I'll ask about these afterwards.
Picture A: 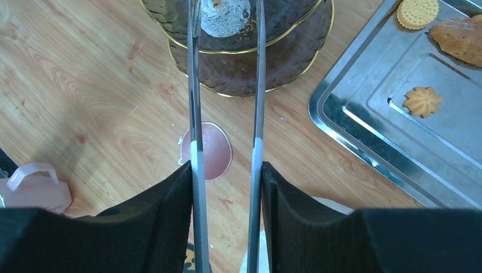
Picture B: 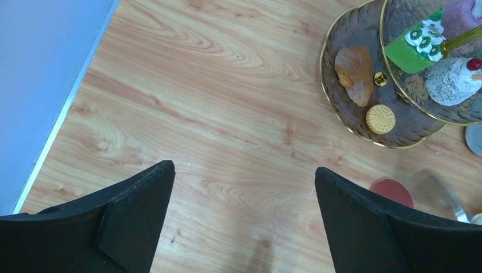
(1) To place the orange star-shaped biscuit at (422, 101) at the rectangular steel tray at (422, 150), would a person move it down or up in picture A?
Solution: down
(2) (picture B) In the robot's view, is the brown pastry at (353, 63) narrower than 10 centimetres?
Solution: yes
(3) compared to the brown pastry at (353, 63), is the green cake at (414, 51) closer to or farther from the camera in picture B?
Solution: closer
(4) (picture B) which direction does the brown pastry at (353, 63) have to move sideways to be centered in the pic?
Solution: left
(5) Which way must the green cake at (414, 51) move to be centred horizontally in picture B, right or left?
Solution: left
